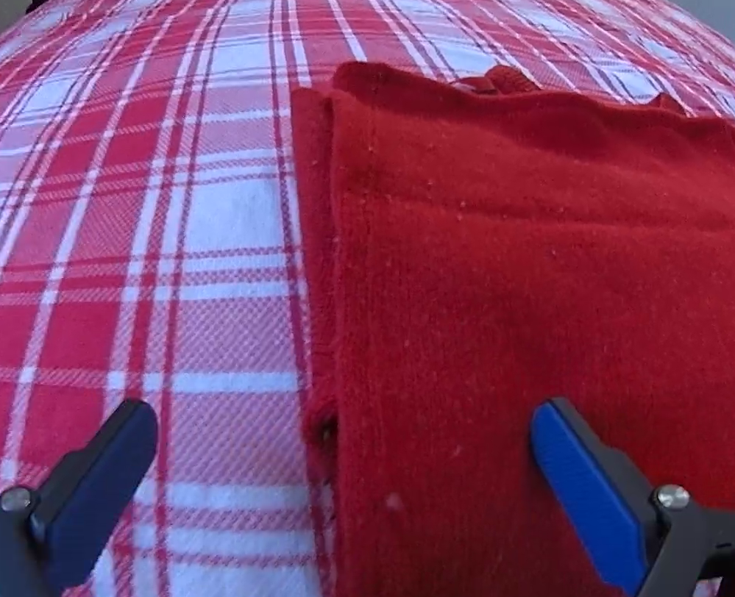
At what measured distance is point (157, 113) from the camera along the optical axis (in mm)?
220

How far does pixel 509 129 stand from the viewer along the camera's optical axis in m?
0.195

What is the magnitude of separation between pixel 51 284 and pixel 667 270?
0.233 m

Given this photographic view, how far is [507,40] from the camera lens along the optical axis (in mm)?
313

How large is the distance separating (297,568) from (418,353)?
6.3 centimetres

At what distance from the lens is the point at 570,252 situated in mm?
136

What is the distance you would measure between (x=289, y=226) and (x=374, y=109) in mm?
65

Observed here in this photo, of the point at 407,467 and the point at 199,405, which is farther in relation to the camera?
the point at 199,405

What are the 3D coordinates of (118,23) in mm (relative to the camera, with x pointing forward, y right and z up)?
(350, -256, 283)

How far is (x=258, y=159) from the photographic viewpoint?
19.4 centimetres

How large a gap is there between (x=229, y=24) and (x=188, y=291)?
0.280 meters

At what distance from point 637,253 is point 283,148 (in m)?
0.158

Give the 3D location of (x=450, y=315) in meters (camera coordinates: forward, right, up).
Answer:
(0.116, 0.022, -0.004)

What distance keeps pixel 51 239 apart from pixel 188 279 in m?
0.078

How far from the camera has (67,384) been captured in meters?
0.122

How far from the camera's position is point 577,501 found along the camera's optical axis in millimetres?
81

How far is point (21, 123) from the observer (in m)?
0.225

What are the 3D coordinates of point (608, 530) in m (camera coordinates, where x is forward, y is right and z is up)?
(0.068, 0.046, -0.044)

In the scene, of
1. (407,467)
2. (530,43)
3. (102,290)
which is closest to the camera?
(407,467)

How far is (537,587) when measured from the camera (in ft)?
0.284

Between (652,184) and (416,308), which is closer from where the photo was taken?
(416,308)

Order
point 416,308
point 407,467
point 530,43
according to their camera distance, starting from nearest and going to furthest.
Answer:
point 407,467
point 416,308
point 530,43

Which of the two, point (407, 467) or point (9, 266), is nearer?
point (407, 467)
